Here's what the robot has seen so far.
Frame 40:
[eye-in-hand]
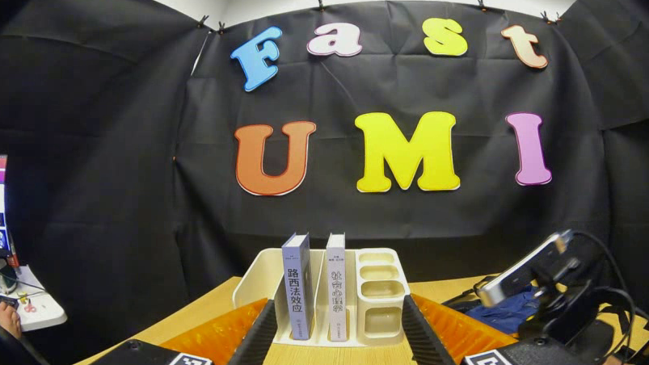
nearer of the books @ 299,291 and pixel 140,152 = books @ 299,291
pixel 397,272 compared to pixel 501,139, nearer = pixel 397,272
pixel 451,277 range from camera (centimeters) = 71.6
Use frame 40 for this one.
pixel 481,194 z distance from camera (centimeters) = 71.6
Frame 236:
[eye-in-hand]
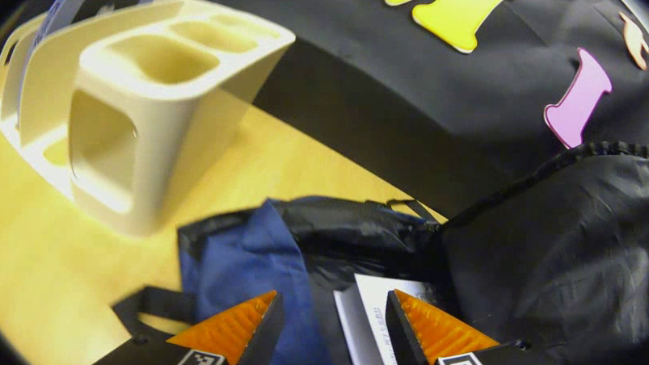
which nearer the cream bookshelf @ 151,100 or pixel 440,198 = cream bookshelf @ 151,100
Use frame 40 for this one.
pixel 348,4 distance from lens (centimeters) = 90.2
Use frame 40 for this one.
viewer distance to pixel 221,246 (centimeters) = 84.9
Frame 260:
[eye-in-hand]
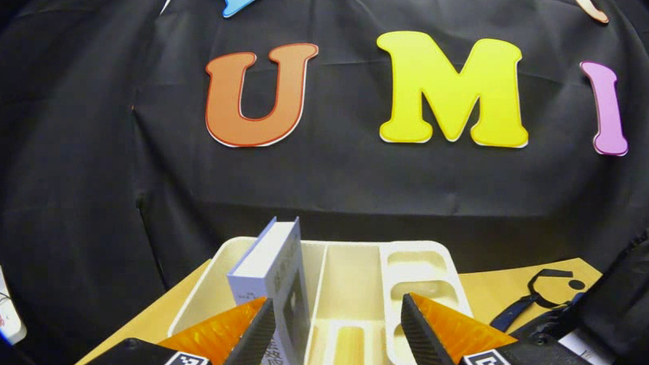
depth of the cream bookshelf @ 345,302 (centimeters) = 38.0
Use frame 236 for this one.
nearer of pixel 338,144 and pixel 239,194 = pixel 239,194
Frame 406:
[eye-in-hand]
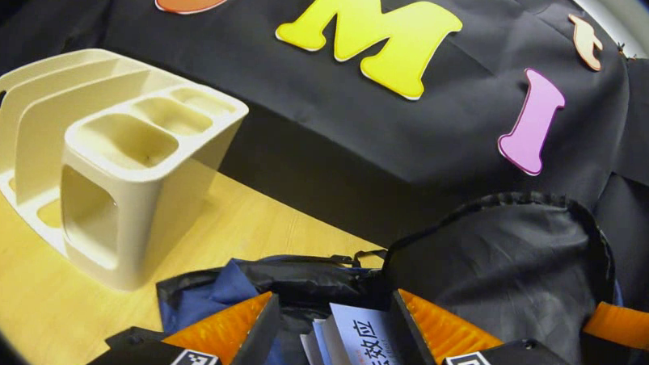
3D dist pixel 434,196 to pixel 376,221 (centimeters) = 14.3
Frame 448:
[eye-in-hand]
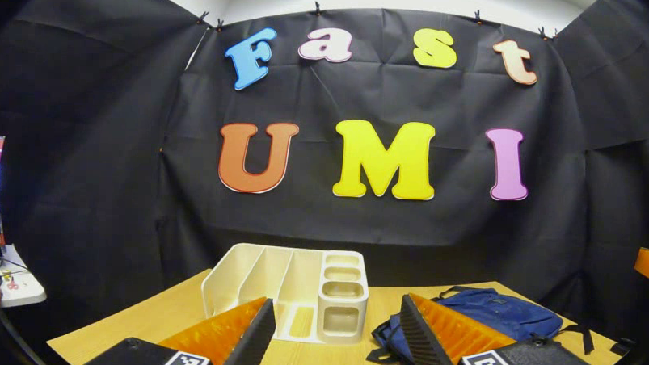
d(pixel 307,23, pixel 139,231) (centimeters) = 121.3
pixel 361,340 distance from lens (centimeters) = 42.3
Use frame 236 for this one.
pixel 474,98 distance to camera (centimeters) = 41.8
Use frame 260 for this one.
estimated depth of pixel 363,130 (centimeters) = 52.5
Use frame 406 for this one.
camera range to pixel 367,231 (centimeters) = 56.6
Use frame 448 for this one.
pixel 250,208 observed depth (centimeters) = 85.2
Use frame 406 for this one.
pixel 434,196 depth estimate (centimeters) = 53.3
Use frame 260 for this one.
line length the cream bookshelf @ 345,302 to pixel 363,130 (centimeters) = 37.7
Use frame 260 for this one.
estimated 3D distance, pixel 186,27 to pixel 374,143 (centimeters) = 69.6
